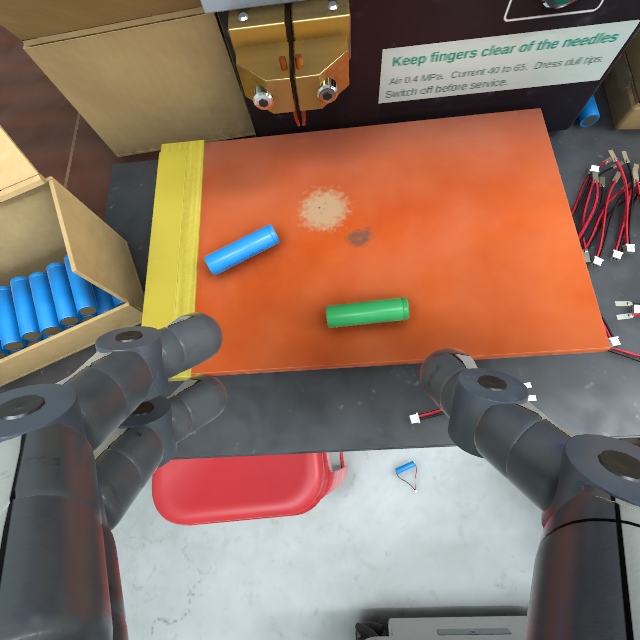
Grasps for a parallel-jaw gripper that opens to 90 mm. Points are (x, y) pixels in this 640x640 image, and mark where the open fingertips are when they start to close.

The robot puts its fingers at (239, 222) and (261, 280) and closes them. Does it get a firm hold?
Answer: Yes

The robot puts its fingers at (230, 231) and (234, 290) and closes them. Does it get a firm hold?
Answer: Yes

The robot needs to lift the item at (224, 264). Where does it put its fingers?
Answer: [[234, 233], [255, 273]]

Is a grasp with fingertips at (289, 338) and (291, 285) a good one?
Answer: No

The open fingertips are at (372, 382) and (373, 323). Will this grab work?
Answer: No

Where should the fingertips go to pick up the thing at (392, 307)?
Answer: [[363, 288], [369, 343]]

